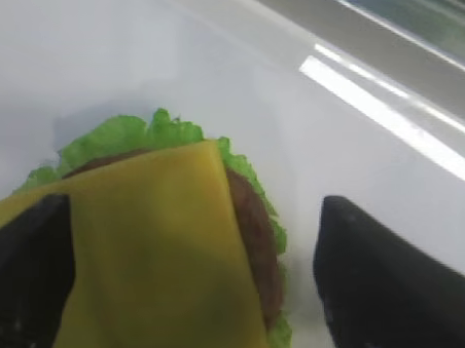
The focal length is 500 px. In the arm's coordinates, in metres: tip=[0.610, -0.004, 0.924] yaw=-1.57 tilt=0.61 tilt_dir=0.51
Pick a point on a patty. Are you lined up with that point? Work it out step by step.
Patty: pixel (251, 213)
Going straight down, the gripper lands at: (231, 227)
Offset right in the picture: about 0.005 m
Offset up in the picture: about 0.004 m
Picture right, in the arm's axes = (cos(yaw), sin(yaw)) = (cos(-1.57), sin(-1.57)) = (0.001, -1.000)
Picture up, in the arm's axes = (-sin(yaw), cos(yaw)) = (1.000, 0.001)
Move = offset right * picture right + offset up * picture up = 0.005 * (0.001, -1.000) + 0.004 * (1.000, 0.001) = (0.004, -0.005) m
Goal = tip + move = (0.610, -0.004) + (0.004, -0.005) = (0.614, -0.009) m
Length of the move = sqrt(0.004^2 + (-0.005)^2) = 0.006 m
Lined up (within 0.02 m)? 0.006 < 0.02, so yes
